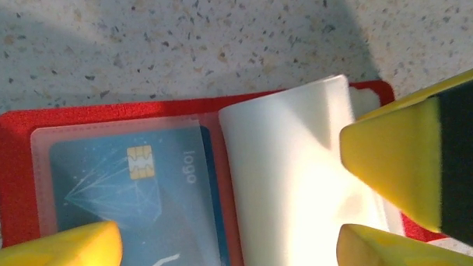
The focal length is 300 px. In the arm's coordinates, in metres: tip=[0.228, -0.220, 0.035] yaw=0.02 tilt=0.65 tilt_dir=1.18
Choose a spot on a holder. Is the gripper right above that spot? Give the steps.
Holder: pixel (14, 176)
Where the gripper would land: (211, 225)
Error right in the picture ≈ -0.068 m
Error up in the picture ≈ 0.019 m
Picture right, in the arm's axes = (cos(yaw), sin(yaw)) = (cos(0.02), sin(0.02)) = (1.000, 0.020)
Picture up, in the arm's axes = (-sin(yaw), cos(yaw)) = (-0.020, 1.000)
Move = error right * picture right + error up * picture up = -0.068 * (1.000, 0.020) + 0.019 * (-0.020, 1.000) = (-0.068, 0.018) m
Goal = tip + move = (0.228, -0.220) + (-0.068, 0.018) = (0.160, -0.202) m
Distance to move = sqrt((-0.068)^2 + 0.018^2) = 0.070 m
Lined up (within 0.02 m)? 0.070 >= 0.02, so no
